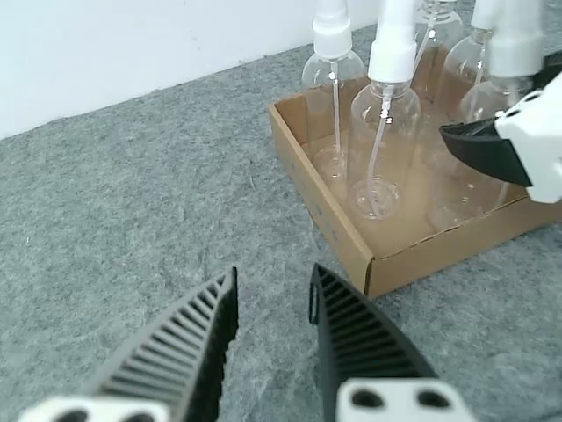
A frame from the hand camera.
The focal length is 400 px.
1. Depth difference? the spot at (137, 185) vs. the box at (334, 220). I need it in mm. Just the number.
121
2. Say which is more distant from the camera: the white wall at (106, 53) or the spot at (339, 287).
white wall at (106, 53)
3. Depth of the spot at (357, 277) from the viewer? I need it in mm. Just the number.
254
4. Which would the camera see as farther away: the spot at (108, 341) or the spot at (320, 160)?
spot at (320, 160)
5. Tell me if the spot at (60, 13) is beyond 200 mm from the camera. True or false?
true
6. How far does the camera sit from the spot at (248, 212)? I need it in mm. Just the number.
335
7. Between the spot at (137, 185) and the box at (334, 220), what's the distance? I need it in mm. Just the number.
213
8. How far do you reckon the white wall at (106, 53) is from the spot at (320, 160)? I need it in mm. Just the number.
291
